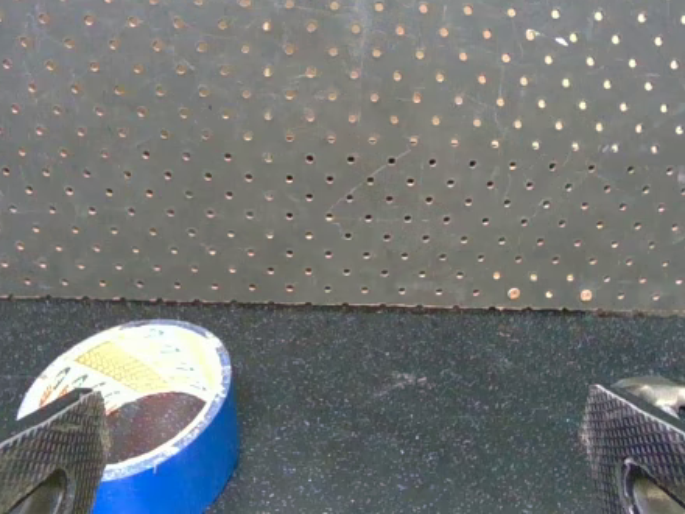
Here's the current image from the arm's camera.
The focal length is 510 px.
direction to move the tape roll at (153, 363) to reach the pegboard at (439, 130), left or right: right
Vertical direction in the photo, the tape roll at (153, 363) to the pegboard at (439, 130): up.
